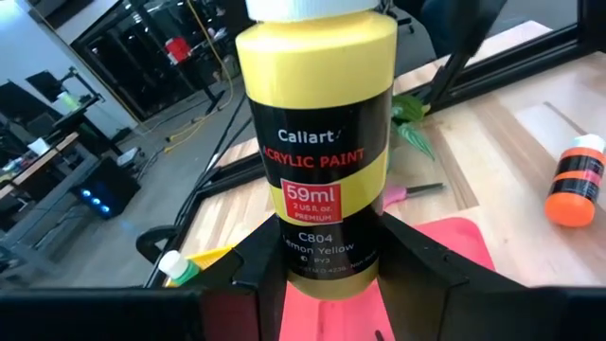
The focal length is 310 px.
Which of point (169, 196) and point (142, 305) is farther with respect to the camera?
point (169, 196)

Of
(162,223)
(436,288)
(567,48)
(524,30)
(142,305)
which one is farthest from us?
(162,223)

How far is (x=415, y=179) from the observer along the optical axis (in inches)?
16.33

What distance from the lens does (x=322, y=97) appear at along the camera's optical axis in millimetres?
57

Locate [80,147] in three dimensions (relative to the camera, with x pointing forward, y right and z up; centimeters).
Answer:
(329.6, -244.4, 28.4)

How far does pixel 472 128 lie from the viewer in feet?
1.426

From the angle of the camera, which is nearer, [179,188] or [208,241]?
[208,241]

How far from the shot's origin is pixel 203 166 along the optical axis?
318.3cm

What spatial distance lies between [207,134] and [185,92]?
1.858 m

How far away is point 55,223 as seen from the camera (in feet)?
10.352

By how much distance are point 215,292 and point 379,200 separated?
51 millimetres

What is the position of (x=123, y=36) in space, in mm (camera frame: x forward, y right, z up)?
(4693, -2806, 2120)

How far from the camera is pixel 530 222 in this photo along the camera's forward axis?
298 millimetres

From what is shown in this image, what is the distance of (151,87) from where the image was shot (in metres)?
5.108

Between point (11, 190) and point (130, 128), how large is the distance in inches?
102.34

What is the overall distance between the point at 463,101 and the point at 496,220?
243mm

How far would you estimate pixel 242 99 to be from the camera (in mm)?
4123

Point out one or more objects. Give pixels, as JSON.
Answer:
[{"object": "white cap", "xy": [317, 8]}]
